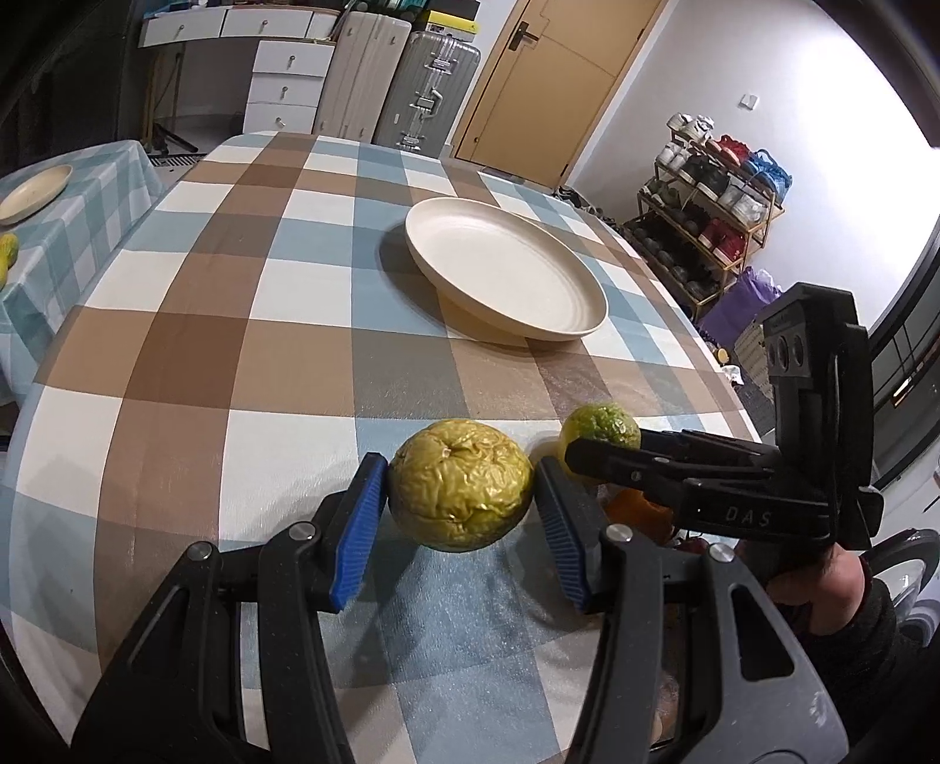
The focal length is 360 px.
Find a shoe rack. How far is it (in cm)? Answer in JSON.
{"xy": [705, 212], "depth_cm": 136.0}
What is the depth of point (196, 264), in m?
0.198
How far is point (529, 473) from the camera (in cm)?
11.7
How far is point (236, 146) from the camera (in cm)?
33.9
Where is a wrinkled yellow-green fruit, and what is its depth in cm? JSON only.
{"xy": [462, 491], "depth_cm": 10.2}
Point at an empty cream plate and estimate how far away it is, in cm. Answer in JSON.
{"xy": [506, 271], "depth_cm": 32.8}
